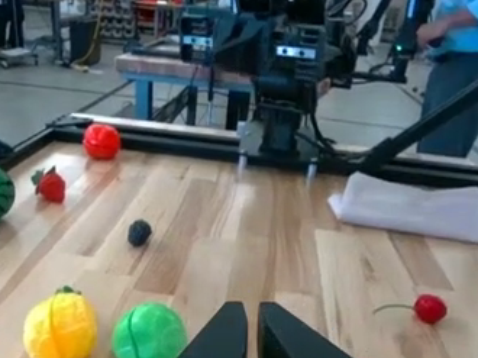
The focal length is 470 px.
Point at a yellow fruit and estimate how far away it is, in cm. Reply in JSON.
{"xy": [60, 326], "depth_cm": 30.6}
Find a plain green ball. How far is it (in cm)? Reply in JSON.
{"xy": [149, 335], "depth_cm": 30.7}
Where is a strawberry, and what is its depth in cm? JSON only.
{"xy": [47, 180], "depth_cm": 53.3}
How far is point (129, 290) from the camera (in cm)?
40.8
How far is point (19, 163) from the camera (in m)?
0.645
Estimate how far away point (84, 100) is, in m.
3.959
